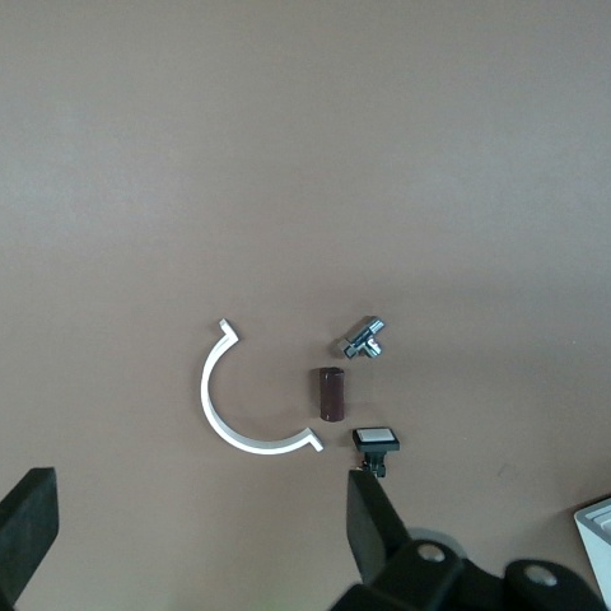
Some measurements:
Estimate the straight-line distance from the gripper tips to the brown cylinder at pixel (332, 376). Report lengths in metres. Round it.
around 0.44 metres
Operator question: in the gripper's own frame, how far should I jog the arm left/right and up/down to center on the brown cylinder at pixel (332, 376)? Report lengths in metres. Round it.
right by 0.13 metres / down by 0.05 metres
